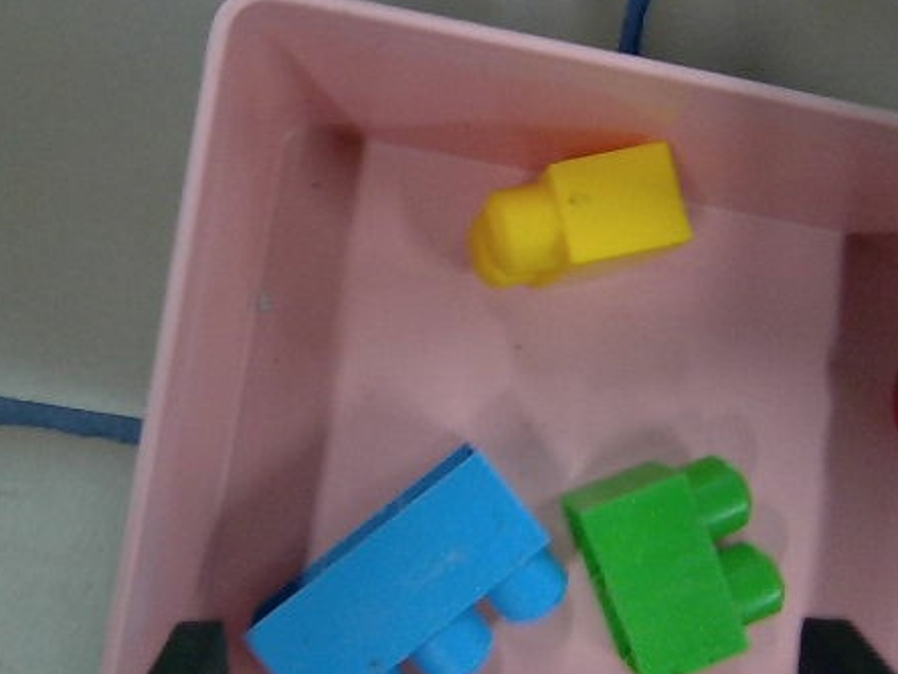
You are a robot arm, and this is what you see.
Input: left or right for the yellow block at x=613, y=203
Output: Right
Input: How far does the TCP still need to travel forward to reach the level of the blue block at x=389, y=598?
Output: 127 mm
Input: aligned with the blue block at x=389, y=598 within 46 mm?
Output: No
Input: Going 90 mm along the direction the fingers point: short of the yellow block at x=613, y=203 still?
Output: Yes
Input: Would the gripper have to move left or right to meet the green block at x=680, y=596?
Output: Right
Input: Please report the up or down distance, in the wrist camera image, between the gripper's pointing line and the yellow block at x=613, y=203.
Output: Up 71 mm
